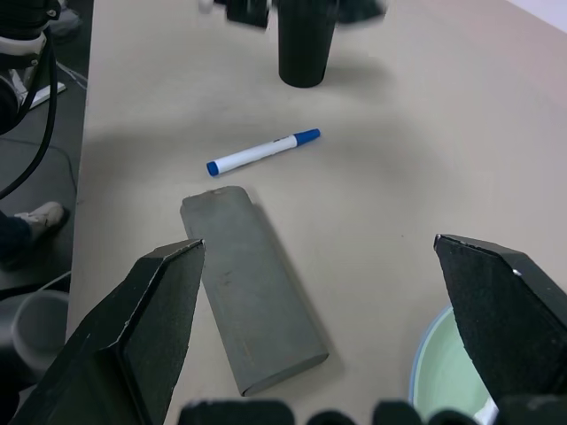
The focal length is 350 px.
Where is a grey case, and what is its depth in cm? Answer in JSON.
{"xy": [272, 343], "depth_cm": 22.4}
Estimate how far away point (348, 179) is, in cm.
34.8
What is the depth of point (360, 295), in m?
0.27
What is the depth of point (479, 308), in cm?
8.1
